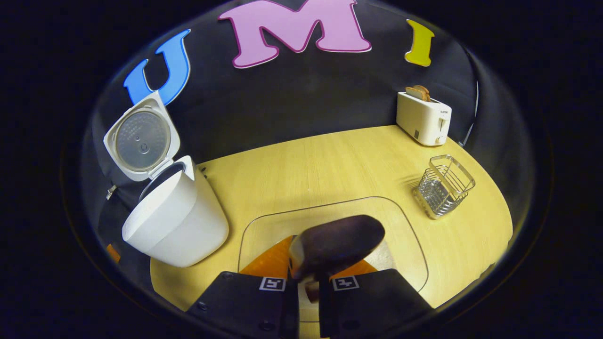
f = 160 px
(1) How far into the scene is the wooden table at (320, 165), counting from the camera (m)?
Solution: ~0.423 m.
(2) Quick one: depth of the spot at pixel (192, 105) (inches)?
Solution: ~11.9 in.
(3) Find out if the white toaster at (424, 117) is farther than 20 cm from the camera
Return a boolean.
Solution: True
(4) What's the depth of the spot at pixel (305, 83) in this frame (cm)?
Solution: ~34.0 cm.
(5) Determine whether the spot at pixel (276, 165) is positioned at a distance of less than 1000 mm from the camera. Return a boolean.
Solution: True
